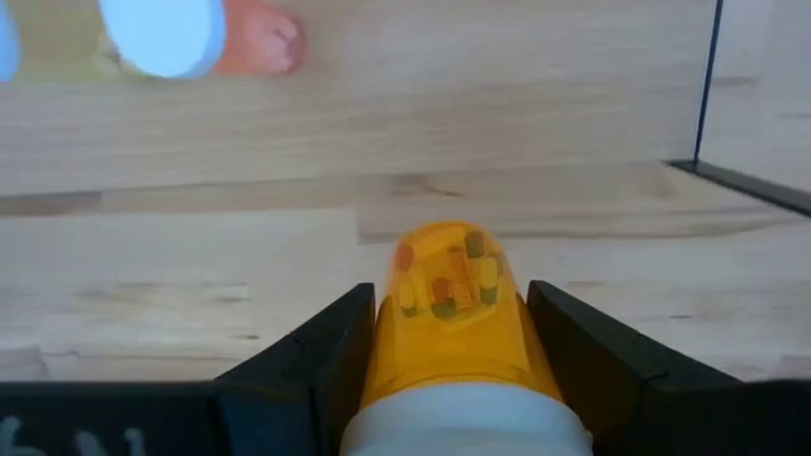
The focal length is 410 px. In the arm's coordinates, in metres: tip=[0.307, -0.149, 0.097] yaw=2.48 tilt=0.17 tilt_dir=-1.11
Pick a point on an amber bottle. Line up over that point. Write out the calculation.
Amber bottle: at (446, 294)
Where the gripper would land: (449, 300)
Gap right in the picture: about 0.001 m
Gap up in the picture: about 0.012 m
Picture right, in the arm's axes = (cos(yaw), sin(yaw)) = (cos(2.48), sin(2.48)) = (-0.789, 0.614)
Picture up, in the arm's axes = (-sin(yaw), cos(yaw)) = (-0.614, -0.789)
Move = gap right * picture right + gap up * picture up = 0.001 * (-0.789, 0.614) + 0.012 * (-0.614, -0.789) = (-0.008, -0.009) m
Goal = tip + move = (0.307, -0.149) + (-0.008, -0.009) = (0.299, -0.158) m
Distance to move = sqrt((-0.008)^2 + (-0.009)^2) = 0.012 m
Lined up before the move (within 0.02 m)? 0.012 < 0.02, so yes
